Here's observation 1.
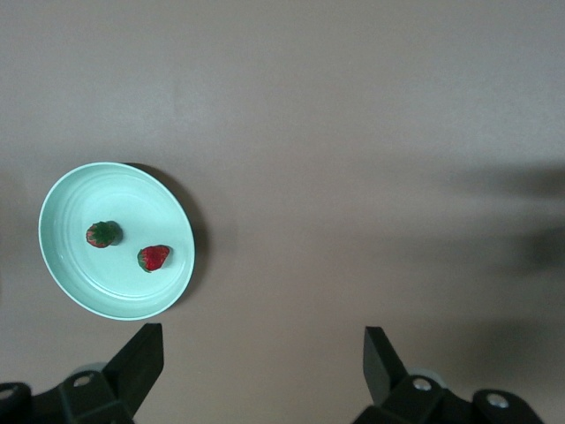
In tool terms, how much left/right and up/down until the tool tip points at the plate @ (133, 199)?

To line the gripper up with the plate @ (133, 199), it should move 0.174 meters to the left and 0.059 meters up.

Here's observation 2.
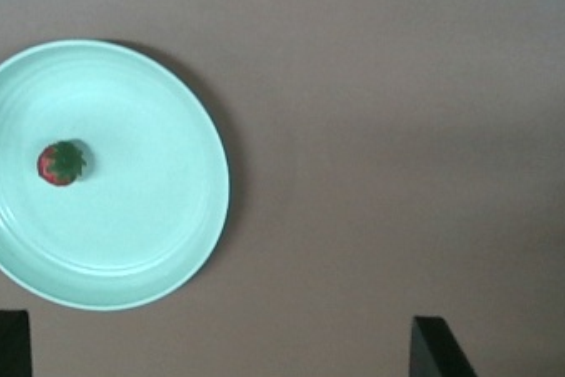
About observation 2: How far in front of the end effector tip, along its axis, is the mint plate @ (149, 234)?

Projected onto the approach axis, the distance from the fingertips to the mint plate @ (149, 234) comes to 0.307 meters.

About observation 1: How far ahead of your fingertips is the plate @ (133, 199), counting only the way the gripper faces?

The approach depth from the fingertips to the plate @ (133, 199) is about 0.256 meters.

